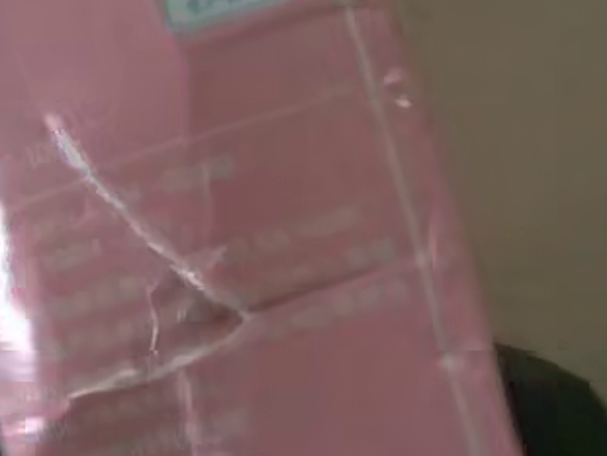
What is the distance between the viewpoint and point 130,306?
0.060 metres

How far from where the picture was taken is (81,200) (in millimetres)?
63

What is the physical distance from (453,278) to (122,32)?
33mm

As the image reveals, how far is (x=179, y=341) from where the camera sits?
0.059m

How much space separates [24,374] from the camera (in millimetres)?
59

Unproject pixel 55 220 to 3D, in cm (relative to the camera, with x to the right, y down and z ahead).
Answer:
(-2.1, -0.1, 6.3)

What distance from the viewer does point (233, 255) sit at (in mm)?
61

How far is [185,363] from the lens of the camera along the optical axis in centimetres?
5.9

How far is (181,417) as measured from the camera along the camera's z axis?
2.31 inches

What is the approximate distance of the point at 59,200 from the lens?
0.063 metres

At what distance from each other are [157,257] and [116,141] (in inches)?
0.40

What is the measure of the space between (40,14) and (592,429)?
0.061m

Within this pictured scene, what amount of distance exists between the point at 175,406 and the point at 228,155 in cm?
2.1

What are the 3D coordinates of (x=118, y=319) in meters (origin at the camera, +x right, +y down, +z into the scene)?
(-0.015, 0.007, 0.060)

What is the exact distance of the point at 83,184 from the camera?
63 millimetres

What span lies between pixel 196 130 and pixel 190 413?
2.3 cm

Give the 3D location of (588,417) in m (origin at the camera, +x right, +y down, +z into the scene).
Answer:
(0.026, 0.018, 0.074)
